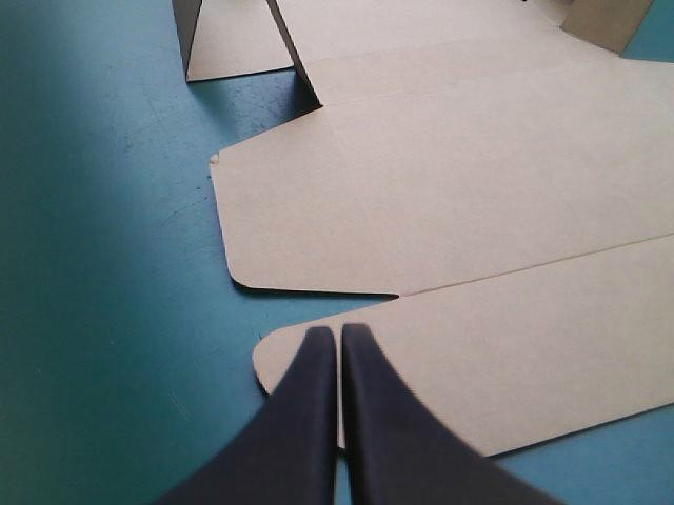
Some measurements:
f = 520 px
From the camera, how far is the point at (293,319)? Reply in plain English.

The point at (293,319) lies at roughly 0.312 m from the camera.

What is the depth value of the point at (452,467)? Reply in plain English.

Looking through the camera, the point at (452,467) is about 0.065 m away.

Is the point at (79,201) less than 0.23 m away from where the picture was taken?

no

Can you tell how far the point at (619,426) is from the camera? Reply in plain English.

The point at (619,426) sits 0.269 m from the camera.

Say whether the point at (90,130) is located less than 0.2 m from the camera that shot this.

no

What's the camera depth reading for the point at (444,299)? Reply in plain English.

The scene depth at the point at (444,299) is 0.322 m.

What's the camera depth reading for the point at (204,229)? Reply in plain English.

From the viewpoint of this photo, the point at (204,229) is 0.362 m away.

